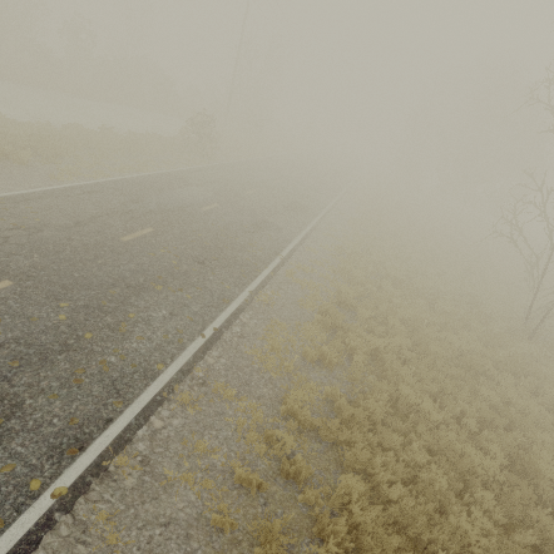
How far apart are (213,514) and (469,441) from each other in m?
5.90

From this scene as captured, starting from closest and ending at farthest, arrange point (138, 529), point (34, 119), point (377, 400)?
point (138, 529) < point (377, 400) < point (34, 119)

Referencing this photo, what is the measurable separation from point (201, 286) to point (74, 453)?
566 centimetres

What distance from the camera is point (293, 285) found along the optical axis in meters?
13.0

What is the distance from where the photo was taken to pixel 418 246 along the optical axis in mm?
23088

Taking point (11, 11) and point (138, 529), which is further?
point (11, 11)

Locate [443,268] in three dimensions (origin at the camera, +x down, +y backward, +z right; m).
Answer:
(-0.36, -20.51, 8.55)

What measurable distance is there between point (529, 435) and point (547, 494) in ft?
5.62

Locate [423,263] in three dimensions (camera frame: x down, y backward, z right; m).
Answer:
(-0.62, -20.49, 7.49)

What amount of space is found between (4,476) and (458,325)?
13.4 meters

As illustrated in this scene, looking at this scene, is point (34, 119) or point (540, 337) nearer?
point (540, 337)

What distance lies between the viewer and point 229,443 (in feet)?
20.8

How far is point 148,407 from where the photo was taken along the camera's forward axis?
249 inches

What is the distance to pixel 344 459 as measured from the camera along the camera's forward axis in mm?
6849

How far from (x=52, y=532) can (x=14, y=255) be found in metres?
6.34

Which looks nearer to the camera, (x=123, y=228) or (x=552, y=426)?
(x=552, y=426)

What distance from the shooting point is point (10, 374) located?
5.94 m

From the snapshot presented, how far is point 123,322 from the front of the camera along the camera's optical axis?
7.92 m

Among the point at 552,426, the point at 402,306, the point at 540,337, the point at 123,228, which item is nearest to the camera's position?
the point at 552,426

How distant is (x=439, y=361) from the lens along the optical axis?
35.0ft
